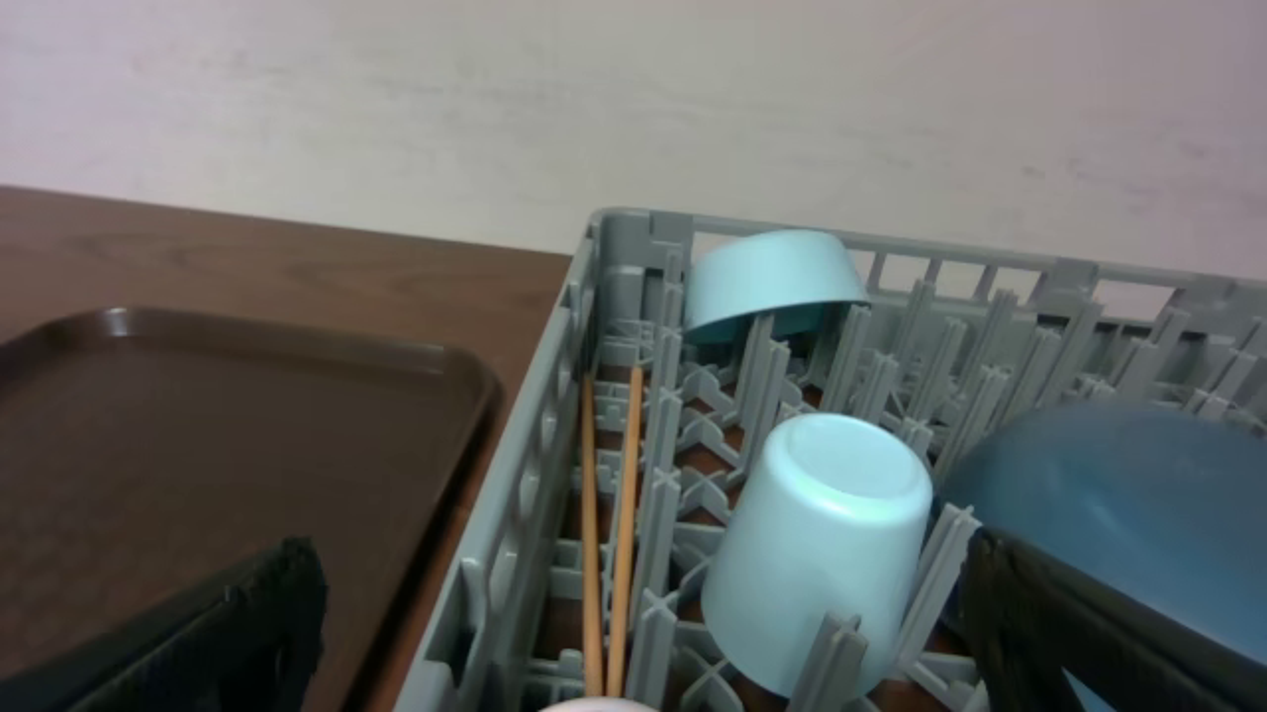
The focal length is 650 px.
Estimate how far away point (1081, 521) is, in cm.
22.4
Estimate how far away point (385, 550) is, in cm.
30.1
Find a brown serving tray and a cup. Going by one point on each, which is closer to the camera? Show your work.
Brown serving tray: at (208, 434), depth ≈ 35.7 cm
Cup: at (816, 556), depth ≈ 20.5 cm
Depths: 20.5 < 35.7
Answer: cup
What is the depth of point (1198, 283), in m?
0.428
